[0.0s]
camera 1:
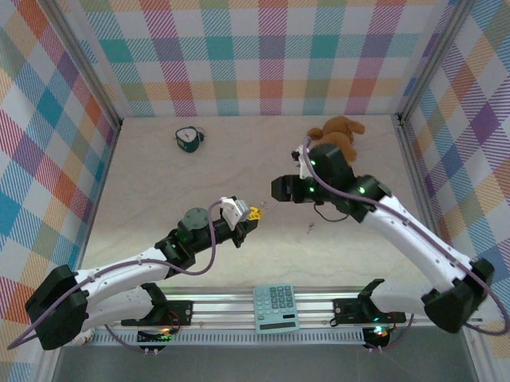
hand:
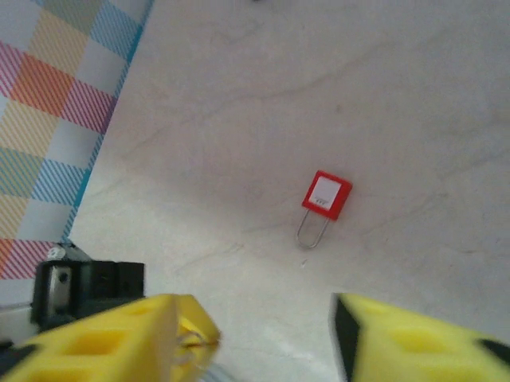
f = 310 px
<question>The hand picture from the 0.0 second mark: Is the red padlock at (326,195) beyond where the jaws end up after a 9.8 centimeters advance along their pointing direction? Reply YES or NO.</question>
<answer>YES</answer>
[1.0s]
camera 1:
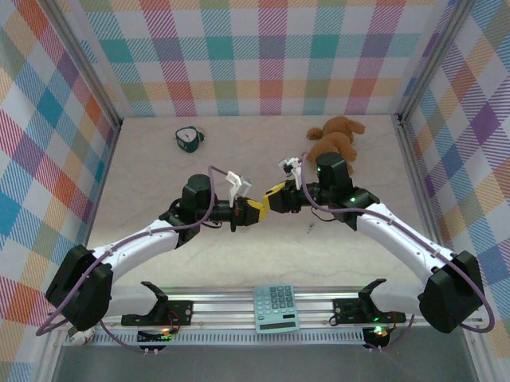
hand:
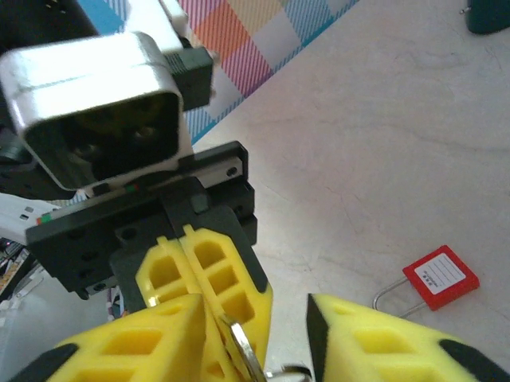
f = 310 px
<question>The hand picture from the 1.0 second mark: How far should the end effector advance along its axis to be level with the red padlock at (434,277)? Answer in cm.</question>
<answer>14.2 centimeters</answer>
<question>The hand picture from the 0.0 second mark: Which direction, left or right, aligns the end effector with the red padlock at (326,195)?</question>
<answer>Right</answer>
